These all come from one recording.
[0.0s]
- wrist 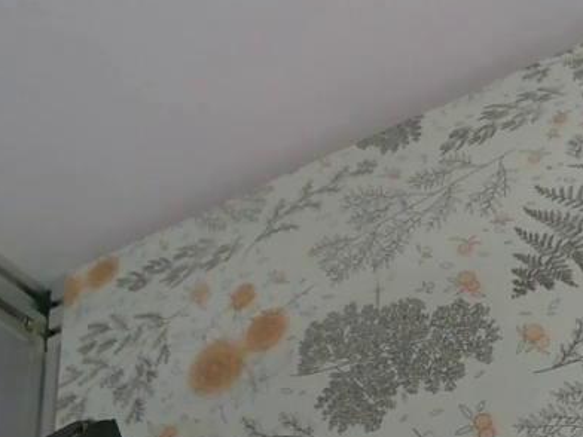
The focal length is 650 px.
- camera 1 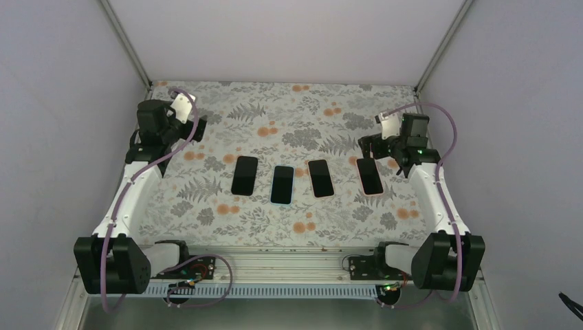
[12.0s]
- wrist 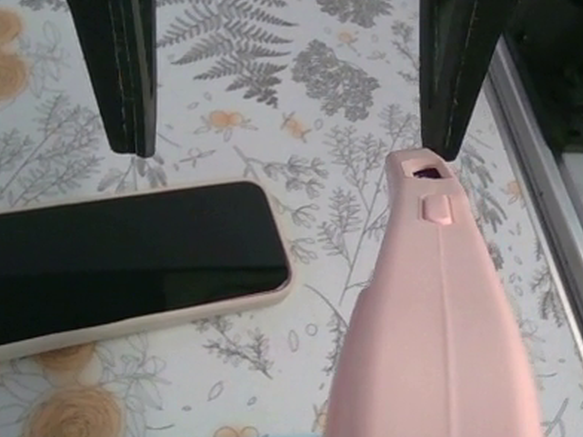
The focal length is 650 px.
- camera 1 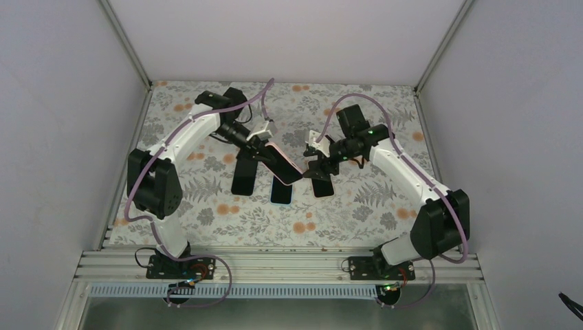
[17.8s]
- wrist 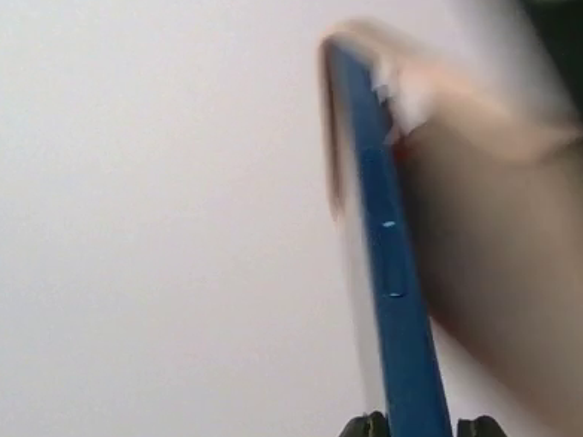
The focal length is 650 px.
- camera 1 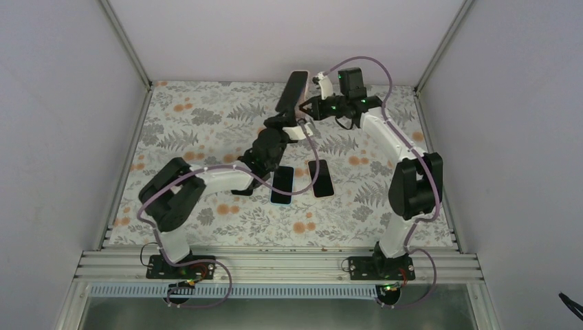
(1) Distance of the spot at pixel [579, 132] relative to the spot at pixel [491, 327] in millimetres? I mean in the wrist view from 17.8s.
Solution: Somewhere around 53 millimetres.
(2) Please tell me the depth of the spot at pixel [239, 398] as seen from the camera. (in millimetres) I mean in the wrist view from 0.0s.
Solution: Maybe 425 millimetres.
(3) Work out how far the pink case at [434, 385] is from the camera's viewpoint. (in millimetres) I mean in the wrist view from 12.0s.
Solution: About 71 millimetres from the camera.
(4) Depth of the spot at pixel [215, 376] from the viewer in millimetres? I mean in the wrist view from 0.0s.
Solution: The camera is 445 millimetres from the spot at pixel [215, 376].
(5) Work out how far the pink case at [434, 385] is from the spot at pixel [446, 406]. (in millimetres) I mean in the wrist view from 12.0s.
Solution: About 3 millimetres apart.
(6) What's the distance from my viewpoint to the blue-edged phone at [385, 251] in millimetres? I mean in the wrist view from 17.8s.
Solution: 109 millimetres, roughly.
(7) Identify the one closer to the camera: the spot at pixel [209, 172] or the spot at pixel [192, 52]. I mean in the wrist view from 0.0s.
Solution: The spot at pixel [192, 52] sits closer.
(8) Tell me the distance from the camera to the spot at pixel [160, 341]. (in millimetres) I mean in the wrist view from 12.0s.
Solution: Roughly 328 millimetres from the viewpoint.
